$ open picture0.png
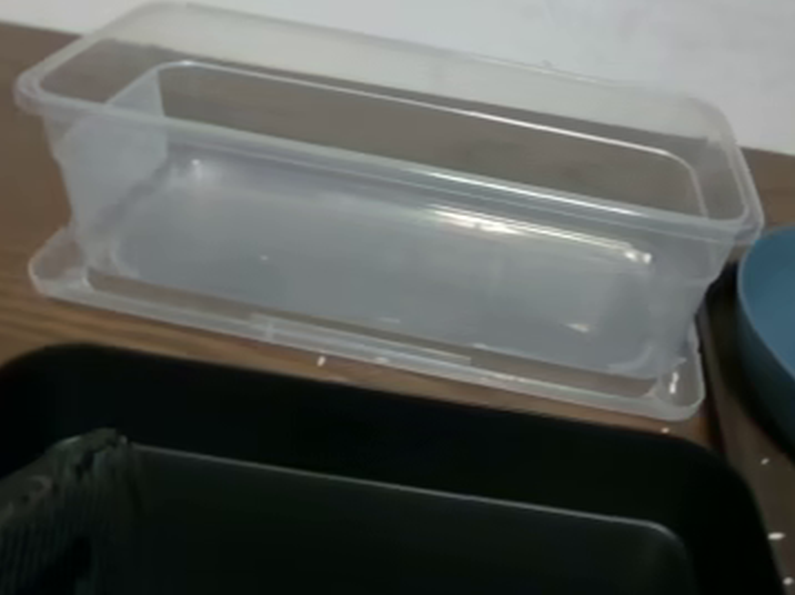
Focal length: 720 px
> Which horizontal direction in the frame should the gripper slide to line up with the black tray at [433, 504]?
Left.
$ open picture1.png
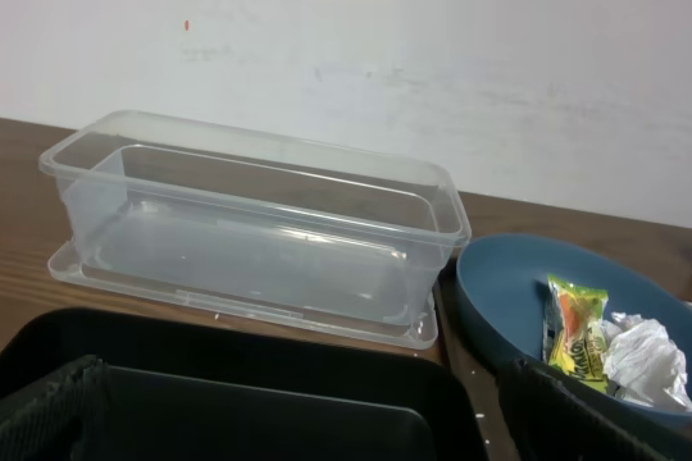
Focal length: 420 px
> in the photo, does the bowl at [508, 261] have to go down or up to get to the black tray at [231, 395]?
Down.
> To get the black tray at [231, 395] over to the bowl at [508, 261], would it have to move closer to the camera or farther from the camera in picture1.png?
Farther.
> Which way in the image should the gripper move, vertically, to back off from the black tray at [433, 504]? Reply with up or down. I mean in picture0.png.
Up.
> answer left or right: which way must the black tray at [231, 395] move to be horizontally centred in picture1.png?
Right.
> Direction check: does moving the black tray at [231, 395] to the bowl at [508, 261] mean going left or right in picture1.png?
Right.
